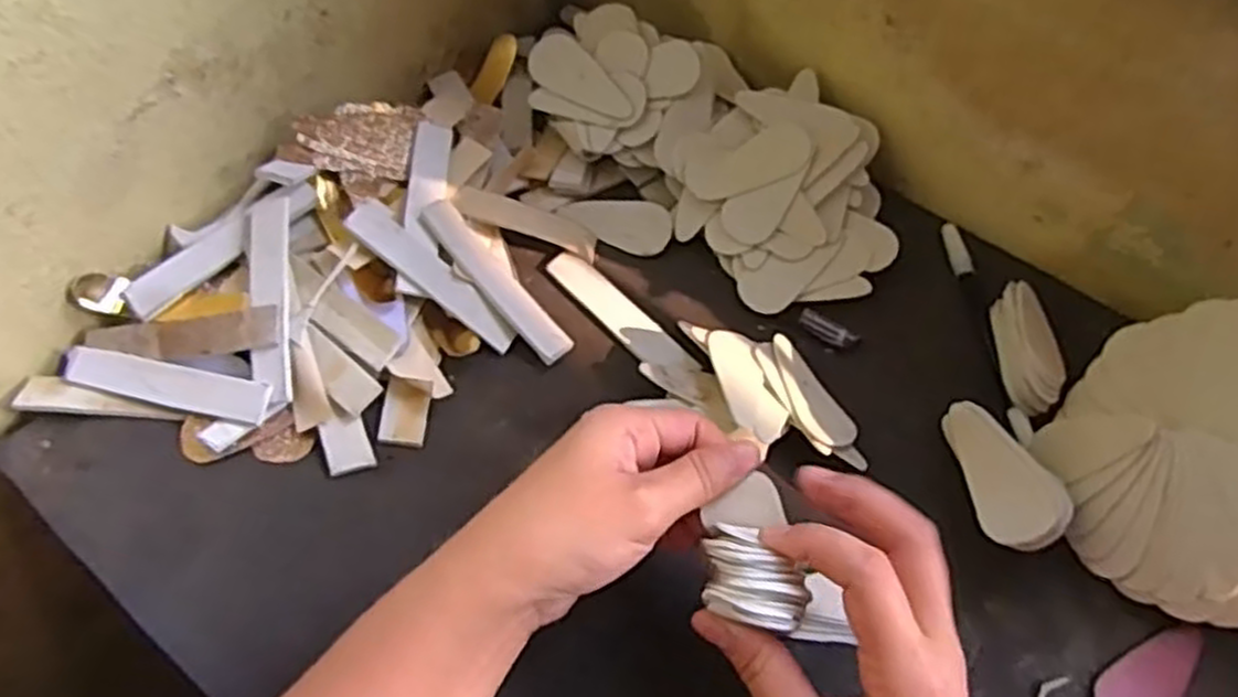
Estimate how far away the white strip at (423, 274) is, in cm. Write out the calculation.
Endpoints: (354, 207), (508, 348)
Physical size ≈ 11.1 cm
Size in the image = sqrt((508 - 354)^2 + (348 - 207)^2) = 209 px
Focal length ≈ 830 px
Depth = focal length * physical size / size in the image = 830 * 11.1 / 209 = 44.1 cm
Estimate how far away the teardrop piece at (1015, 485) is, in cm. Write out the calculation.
Endpoints: (941, 419), (1062, 535)
Physical size ≈ 7.8 cm
Size in the image = sqrt((1062 - 941)^2 + (535 - 419)^2) = 168 px
Depth = focal length * physical size / size in the image = 830 * 7.8 / 168 = 38.5 cm
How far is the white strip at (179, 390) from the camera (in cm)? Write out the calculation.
Endpoints: (65, 362), (268, 406)
Physical size ≈ 10.3 cm
Size in the image = sqrt((268 - 65)^2 + (406 - 362)^2) = 208 px
Depth = focal length * physical size / size in the image = 830 * 10.3 / 208 = 41.1 cm
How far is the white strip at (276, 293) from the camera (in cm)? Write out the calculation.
Endpoints: (269, 195), (272, 403)
Physical size ≈ 10.5 cm
Size in the image = sqrt((272 - 269)^2 + (403 - 195)^2) = 208 px
Depth = focal length * physical size / size in the image = 830 * 10.5 / 208 = 41.9 cm
